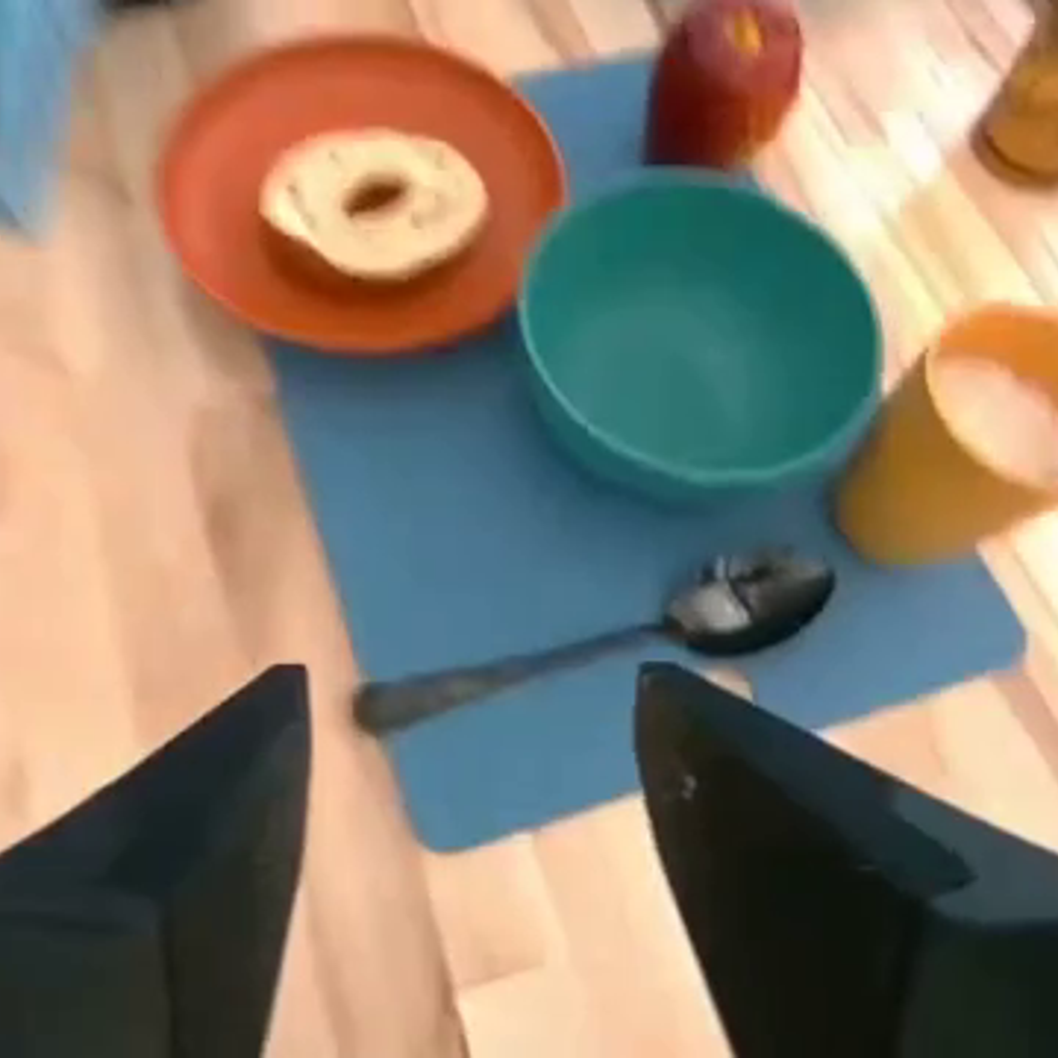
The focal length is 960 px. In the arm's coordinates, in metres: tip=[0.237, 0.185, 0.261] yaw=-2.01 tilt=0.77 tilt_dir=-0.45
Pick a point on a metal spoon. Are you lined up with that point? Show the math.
Metal spoon: at (609, 645)
Where the gripper would land if lowered vertically: (412, 875)
Error right in the image ≈ 0.081 m
Error up in the image ≈ 0.090 m
Image right, in the arm's axes = (cos(yaw), sin(yaw)) = (cos(-2.01), sin(-2.01)) = (-0.425, -0.905)
Image up, in the arm's axes = (-sin(yaw), cos(yaw)) = (0.905, -0.425)
Move = error right × image right + error up × image up = 0.081 × (-0.425, -0.905) + 0.090 × (0.905, -0.425) = (0.047, -0.112) m
Goal = tip + move = (0.237, 0.185) + (0.047, -0.112) = (0.284, 0.073) m
Distance to move = √(0.047² + (-0.112)²) = 0.121 m
Lined up (within 0.02 m)? 0.121 ≥ 0.02, so no
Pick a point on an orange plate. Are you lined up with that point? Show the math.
Orange plate: at (248, 133)
Where the gripper would land if lowered vertically: (412, 875)
Error right in the image ≈ -0.082 m
Error up in the image ≈ 0.350 m
Image right, in the arm's axes = (cos(yaw), sin(yaw)) = (cos(-2.01), sin(-2.01)) = (-0.425, -0.905)
Image up, in the arm's axes = (-sin(yaw), cos(yaw)) = (0.905, -0.425)
Move = error right × image right + error up × image up = -0.082 × (-0.425, -0.905) + 0.350 × (0.905, -0.425) = (0.352, -0.075) m
Goal = tip + move = (0.237, 0.185) + (0.352, -0.075) = (0.589, 0.110) m
Distance to move = √(0.352² + (-0.075)²) = 0.360 m
Lined up (within 0.02 m)? 0.360 ≥ 0.02, so no
